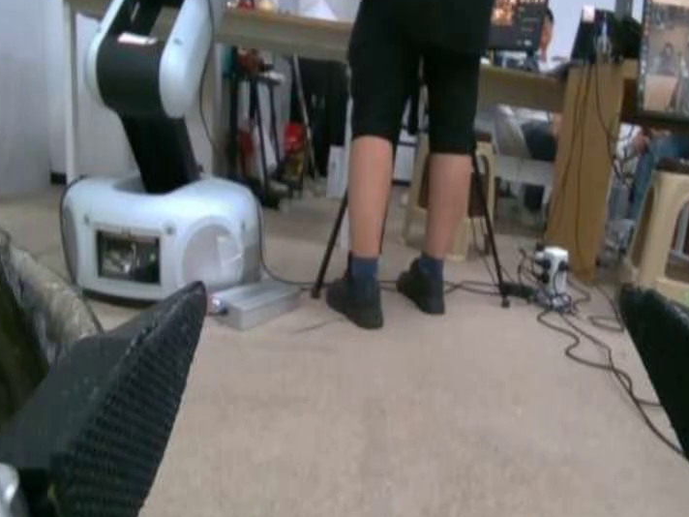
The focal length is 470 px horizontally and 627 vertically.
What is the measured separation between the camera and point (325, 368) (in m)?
1.024

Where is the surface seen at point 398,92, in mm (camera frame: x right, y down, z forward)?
(142, -319, 1226)

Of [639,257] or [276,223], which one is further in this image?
[276,223]

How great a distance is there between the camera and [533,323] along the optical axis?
1358 millimetres

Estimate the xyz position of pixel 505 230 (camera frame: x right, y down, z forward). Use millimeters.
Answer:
(814, -102, 2331)

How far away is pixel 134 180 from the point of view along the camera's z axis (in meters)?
1.255

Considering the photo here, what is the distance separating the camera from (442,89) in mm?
1263

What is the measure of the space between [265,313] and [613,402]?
824 millimetres

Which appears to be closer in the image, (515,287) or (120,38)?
(120,38)

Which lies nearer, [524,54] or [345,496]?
[345,496]

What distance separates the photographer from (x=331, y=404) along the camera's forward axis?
2.979ft

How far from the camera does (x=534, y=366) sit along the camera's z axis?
3.677 feet

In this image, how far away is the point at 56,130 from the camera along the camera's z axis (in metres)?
2.039

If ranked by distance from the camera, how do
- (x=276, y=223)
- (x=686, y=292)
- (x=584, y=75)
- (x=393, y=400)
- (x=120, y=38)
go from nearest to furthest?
(x=393, y=400) < (x=120, y=38) < (x=686, y=292) < (x=584, y=75) < (x=276, y=223)

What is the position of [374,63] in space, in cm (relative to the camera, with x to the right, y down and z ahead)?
(7.8, -36.7, 120.4)

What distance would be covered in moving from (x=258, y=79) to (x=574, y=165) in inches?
51.64

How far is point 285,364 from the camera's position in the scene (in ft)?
3.365

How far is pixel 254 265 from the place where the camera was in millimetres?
1268

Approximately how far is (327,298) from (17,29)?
1.453 m

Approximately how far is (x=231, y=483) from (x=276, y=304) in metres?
0.531

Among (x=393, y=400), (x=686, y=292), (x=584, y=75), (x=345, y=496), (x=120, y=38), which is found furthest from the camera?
(x=584, y=75)

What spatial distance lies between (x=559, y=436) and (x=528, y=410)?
0.264 ft

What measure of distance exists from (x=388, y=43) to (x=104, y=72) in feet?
2.173
